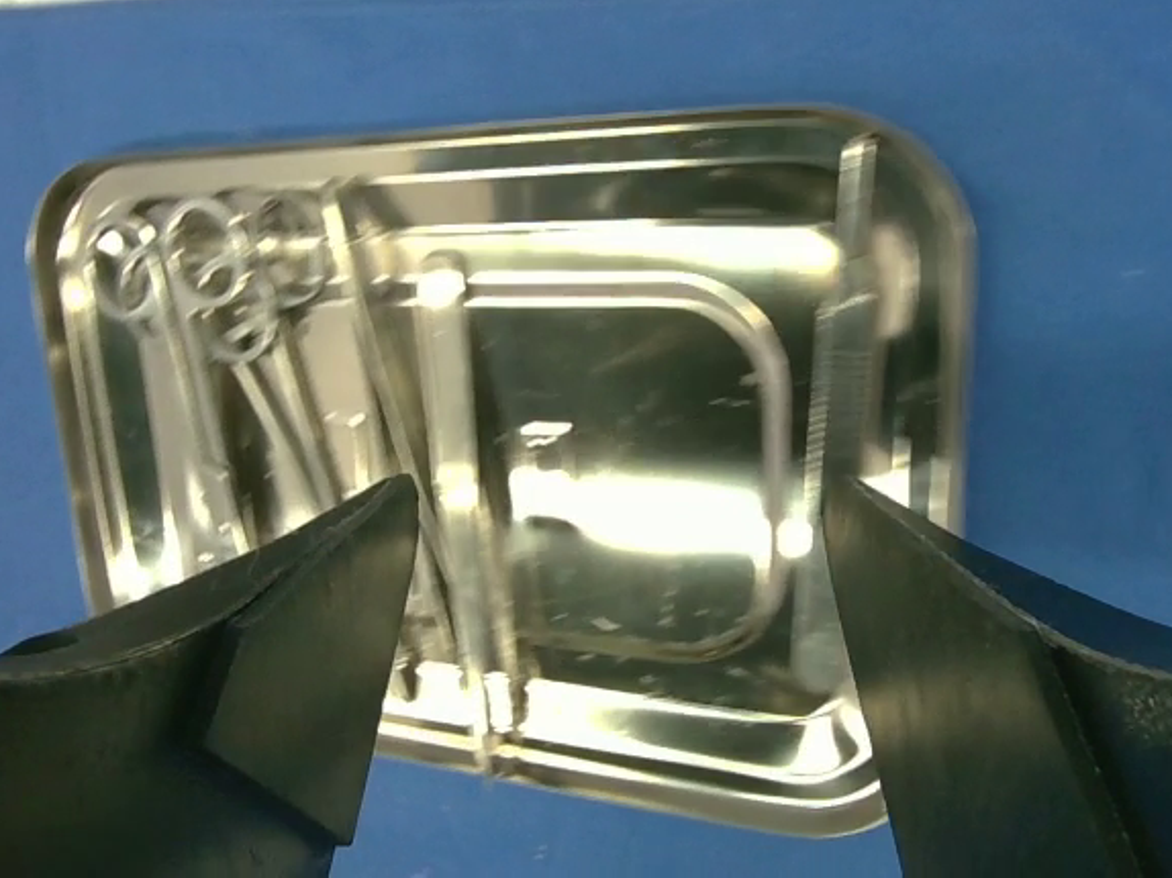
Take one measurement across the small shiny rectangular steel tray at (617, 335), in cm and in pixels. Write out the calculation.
Actual span: about 17.0 cm
Edge pixels: (501, 129), (501, 774)
Span in pixels = 774 - 129 = 645 px
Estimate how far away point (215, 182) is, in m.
0.210
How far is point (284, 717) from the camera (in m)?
0.091
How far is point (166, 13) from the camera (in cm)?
20.9
